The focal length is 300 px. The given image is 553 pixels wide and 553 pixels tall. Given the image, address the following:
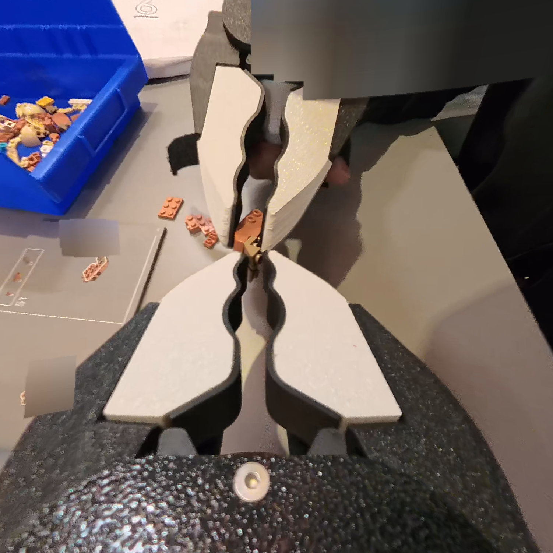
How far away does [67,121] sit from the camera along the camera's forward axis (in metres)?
0.336

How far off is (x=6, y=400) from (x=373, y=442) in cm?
23.9

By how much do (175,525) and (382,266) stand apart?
21.9 centimetres

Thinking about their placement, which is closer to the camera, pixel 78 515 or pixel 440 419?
pixel 78 515

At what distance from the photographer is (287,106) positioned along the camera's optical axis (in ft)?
0.493

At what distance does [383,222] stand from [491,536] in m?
0.231

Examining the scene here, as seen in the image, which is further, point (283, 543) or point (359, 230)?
point (359, 230)

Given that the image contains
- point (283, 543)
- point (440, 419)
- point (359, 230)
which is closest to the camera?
point (283, 543)

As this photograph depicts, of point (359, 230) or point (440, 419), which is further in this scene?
point (359, 230)

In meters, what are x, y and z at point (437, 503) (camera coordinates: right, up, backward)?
(0.025, -0.036, -0.048)

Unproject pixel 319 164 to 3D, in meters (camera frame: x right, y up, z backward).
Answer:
(0.020, 0.055, -0.146)

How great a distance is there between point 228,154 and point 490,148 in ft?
0.770

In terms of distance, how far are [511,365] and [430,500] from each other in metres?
0.190

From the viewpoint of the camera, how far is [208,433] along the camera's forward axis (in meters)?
0.071

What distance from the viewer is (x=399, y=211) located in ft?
0.857

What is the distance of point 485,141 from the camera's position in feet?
0.874

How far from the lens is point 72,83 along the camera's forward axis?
1.150 feet

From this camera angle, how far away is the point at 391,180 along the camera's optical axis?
0.281 m

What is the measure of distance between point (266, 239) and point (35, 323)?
197mm

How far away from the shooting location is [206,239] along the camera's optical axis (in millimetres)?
246

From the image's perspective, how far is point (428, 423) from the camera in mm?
64

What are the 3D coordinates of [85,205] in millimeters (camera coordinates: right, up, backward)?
(-187, 70, -277)

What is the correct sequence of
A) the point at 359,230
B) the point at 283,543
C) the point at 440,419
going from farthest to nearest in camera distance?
the point at 359,230 > the point at 440,419 > the point at 283,543
